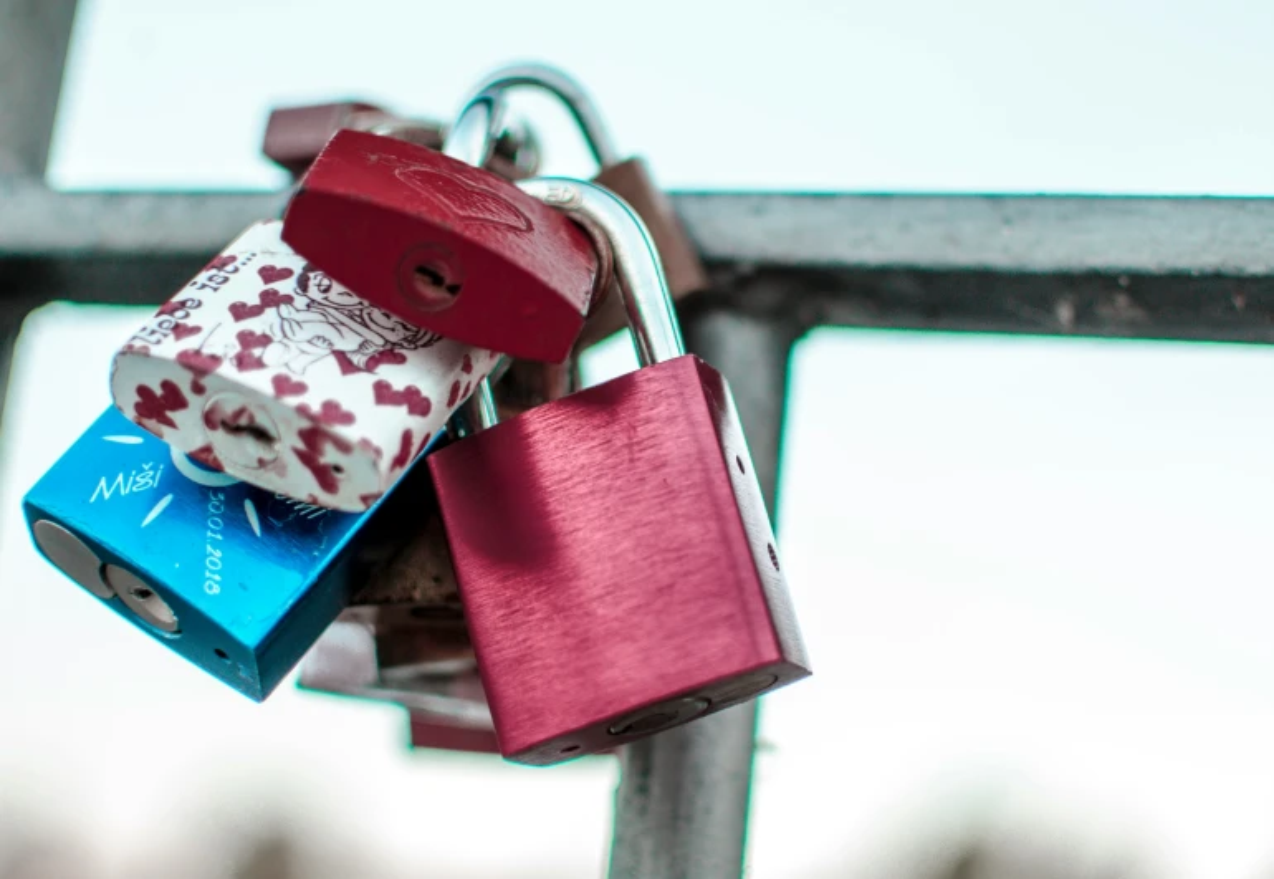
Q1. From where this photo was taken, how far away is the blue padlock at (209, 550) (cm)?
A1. 21.1

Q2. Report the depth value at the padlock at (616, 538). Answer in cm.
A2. 19.7

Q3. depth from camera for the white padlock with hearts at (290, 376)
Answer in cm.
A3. 19.3

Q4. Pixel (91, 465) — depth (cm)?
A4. 21.9

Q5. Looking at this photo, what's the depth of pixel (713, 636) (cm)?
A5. 18.8

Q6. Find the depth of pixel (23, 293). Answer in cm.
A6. 26.5

